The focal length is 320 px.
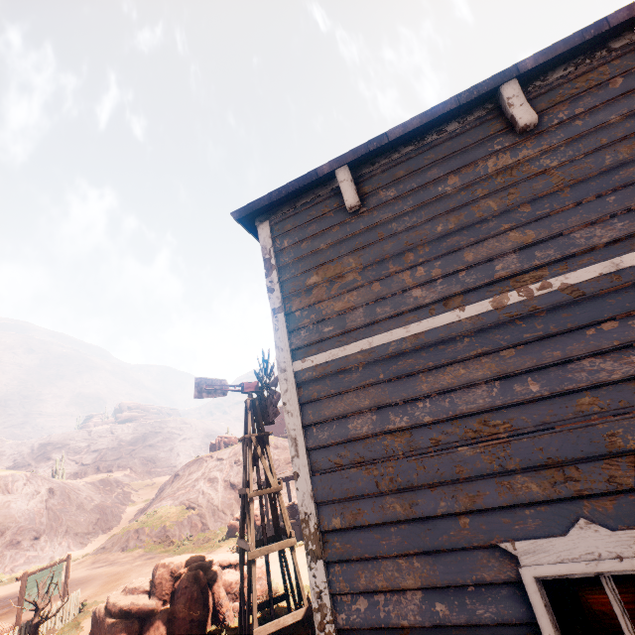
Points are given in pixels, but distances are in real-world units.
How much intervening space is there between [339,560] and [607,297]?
2.93m

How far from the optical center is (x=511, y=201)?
2904mm

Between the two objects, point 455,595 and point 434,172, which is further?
point 434,172

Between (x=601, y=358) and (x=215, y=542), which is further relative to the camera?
(x=215, y=542)

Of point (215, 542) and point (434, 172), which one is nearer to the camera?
point (434, 172)

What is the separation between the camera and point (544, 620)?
198 centimetres

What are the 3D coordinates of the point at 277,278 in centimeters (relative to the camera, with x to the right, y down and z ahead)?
(-47, -46, 372)

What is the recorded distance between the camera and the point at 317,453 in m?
2.93

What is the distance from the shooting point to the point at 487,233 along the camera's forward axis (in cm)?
290

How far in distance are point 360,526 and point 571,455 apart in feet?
5.39

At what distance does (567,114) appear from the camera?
295 centimetres

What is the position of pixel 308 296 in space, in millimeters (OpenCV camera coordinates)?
(-104, -235, 3500)

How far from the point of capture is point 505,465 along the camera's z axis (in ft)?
7.63

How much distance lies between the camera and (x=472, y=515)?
91.7 inches

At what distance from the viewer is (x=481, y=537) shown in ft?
7.41

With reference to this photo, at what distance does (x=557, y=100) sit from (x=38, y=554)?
4794 cm

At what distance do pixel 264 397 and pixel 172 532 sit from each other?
26076 millimetres

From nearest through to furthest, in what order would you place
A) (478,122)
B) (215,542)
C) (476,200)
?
1. (476,200)
2. (478,122)
3. (215,542)

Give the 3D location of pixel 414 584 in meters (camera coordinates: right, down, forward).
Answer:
(0.71, 1.96, 2.33)

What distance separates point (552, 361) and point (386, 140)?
268 centimetres

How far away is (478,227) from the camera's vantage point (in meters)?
2.96

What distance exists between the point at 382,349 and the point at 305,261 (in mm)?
1396

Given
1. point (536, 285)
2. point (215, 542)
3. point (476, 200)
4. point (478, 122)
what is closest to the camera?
point (536, 285)
